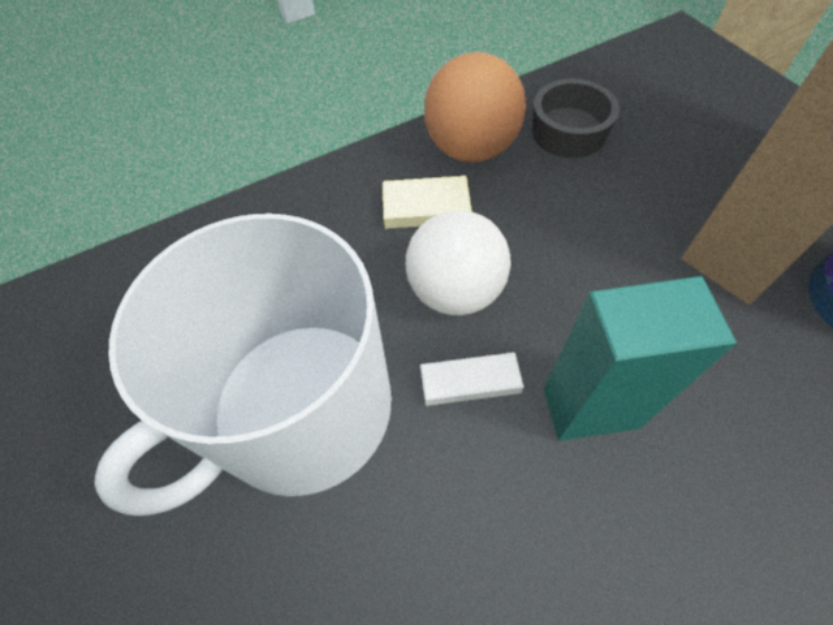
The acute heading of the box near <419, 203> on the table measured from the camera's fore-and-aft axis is 89°.
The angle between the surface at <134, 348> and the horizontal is 90°.
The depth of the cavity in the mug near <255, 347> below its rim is 9 cm.
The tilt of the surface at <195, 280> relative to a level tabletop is 89°.
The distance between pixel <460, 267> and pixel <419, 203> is 9 cm.
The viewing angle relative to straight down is 31°.
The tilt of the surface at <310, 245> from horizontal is 89°.
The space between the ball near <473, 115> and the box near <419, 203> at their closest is 1 cm.
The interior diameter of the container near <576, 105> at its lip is 5 cm.
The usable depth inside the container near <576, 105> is 2 cm.
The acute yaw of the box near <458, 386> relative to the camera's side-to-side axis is 7°.
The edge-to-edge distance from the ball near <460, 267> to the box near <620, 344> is 5 cm.
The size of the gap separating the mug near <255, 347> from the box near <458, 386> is 2 cm.
